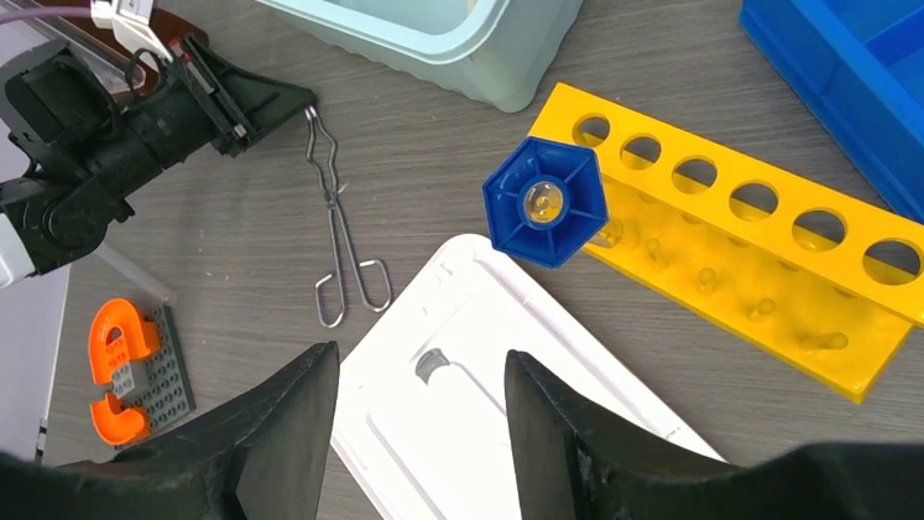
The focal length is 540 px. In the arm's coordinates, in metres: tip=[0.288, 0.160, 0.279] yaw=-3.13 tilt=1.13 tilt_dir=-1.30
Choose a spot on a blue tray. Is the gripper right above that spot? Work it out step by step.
Blue tray: at (856, 52)
Going straight down, the gripper lands at: (600, 382)
Gap right in the image ~ 0.148 m
Gap up in the image ~ 0.158 m
Image right, in the arm's axes = (cos(yaw), sin(yaw)) = (cos(-3.13), sin(-3.13)) = (-1.000, -0.012)
Image up, in the arm's axes = (-sin(yaw), cos(yaw)) = (0.012, -1.000)
Move = gap right * image right + gap up * image up = 0.148 * (-1.000, -0.012) + 0.158 * (0.012, -1.000) = (-0.146, -0.160) m
New position = tip + move = (0.288, 0.160) + (-0.146, -0.160) = (0.142, 0.000) m
Distance to move = sqrt((-0.146)**2 + (-0.160)**2) = 0.217 m
Lined up (within 0.02 m)? 0.217 >= 0.02, so no
